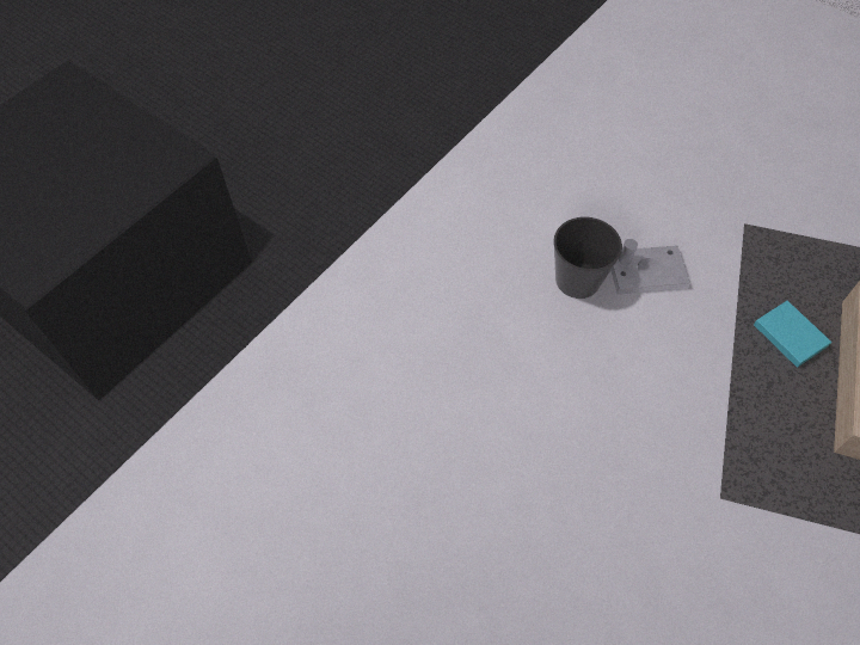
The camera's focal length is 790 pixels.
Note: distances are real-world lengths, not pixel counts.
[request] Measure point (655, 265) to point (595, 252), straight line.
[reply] 0.087 m
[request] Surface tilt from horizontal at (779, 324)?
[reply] 0°
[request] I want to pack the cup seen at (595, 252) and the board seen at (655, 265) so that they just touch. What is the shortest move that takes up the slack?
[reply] 0.015 m
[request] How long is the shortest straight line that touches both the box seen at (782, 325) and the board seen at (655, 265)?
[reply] 0.092 m
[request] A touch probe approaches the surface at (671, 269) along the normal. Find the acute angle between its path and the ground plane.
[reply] 90°
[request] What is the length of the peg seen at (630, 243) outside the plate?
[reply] 0.035 m
